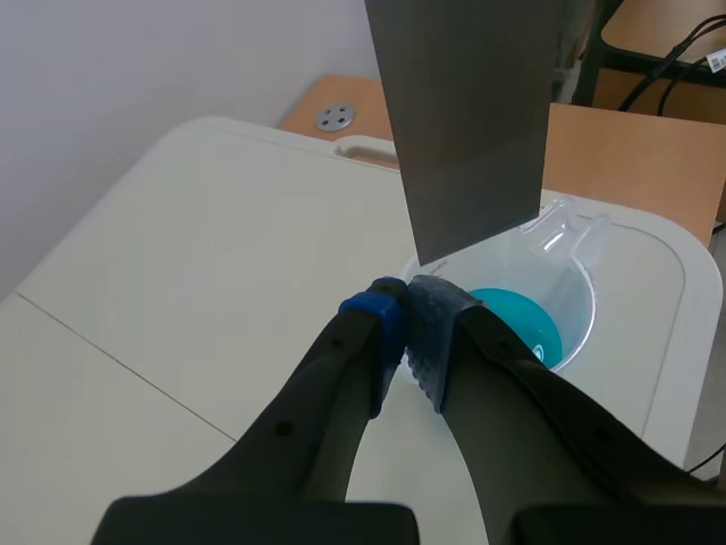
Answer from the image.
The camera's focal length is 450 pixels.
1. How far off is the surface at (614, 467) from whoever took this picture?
6.1 centimeters
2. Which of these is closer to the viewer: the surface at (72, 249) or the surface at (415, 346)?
the surface at (415, 346)
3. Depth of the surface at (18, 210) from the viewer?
53.3 centimeters
